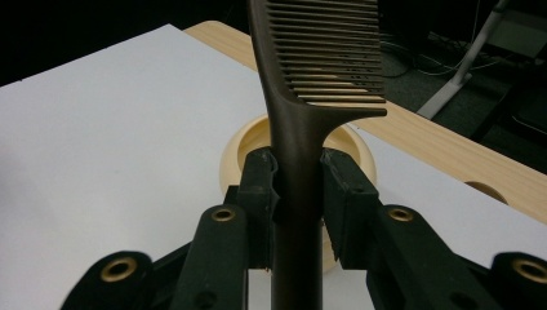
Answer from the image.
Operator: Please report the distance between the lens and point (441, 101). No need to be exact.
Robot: It's 134 cm away.
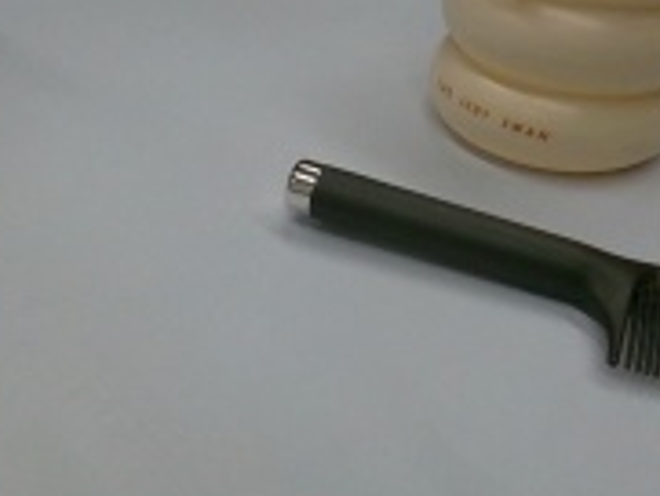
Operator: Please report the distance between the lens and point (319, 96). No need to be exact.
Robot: It's 36 cm away.
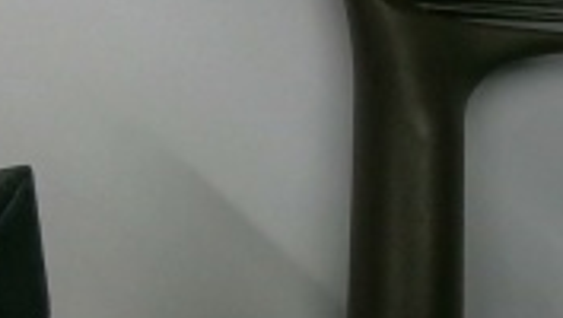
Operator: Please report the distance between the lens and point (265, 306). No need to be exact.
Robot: It's 12 cm away.
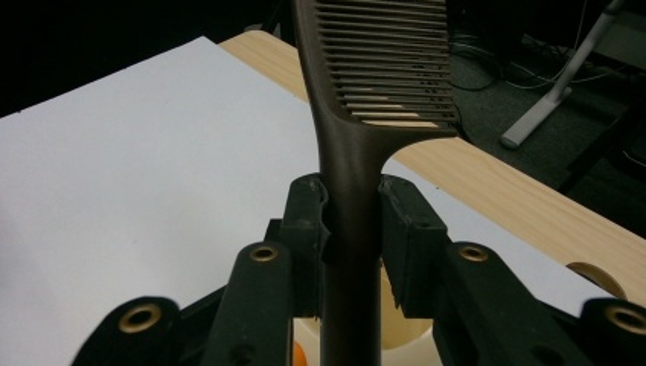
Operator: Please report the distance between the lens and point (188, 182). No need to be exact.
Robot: It's 32 cm away.
